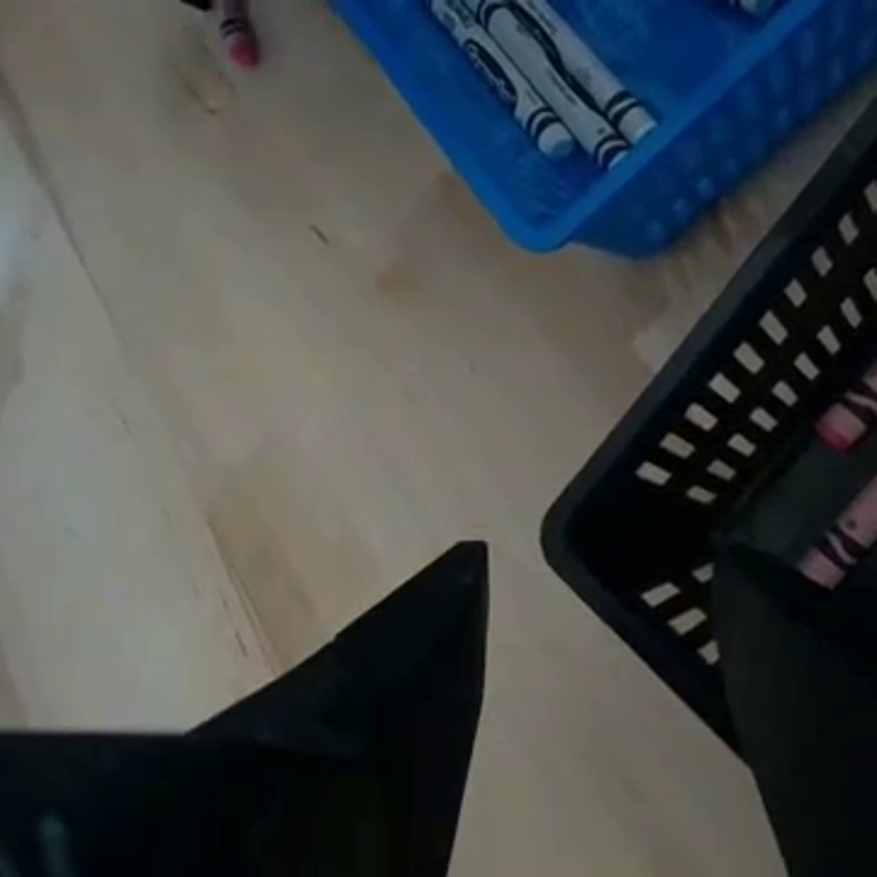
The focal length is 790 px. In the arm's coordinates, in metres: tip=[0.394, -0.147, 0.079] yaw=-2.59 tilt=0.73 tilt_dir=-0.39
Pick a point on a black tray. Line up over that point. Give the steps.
Black tray: pixel (785, 505)
Where the gripper would land: (689, 590)
Offset right in the picture ≈ 0.012 m
Offset up in the picture ≈ 0.019 m
Picture right, in the arm's axes = (cos(yaw), sin(yaw)) = (cos(-2.59), sin(-2.59)) = (-0.852, -0.524)
Picture up, in the arm's axes = (-sin(yaw), cos(yaw)) = (0.524, -0.852)
Move = offset right · picture right + offset up · picture up = 0.012 · (-0.852, -0.524) + 0.019 · (0.524, -0.852) = (0.000, -0.022) m
New position = tip + move = (0.394, -0.147) + (0.000, -0.022) = (0.394, -0.169) m
Distance to move = √(0.000² + (-0.022)²) = 0.022 m
Already lined up (within 0.02 m)? 0.022 ≥ 0.02, so no
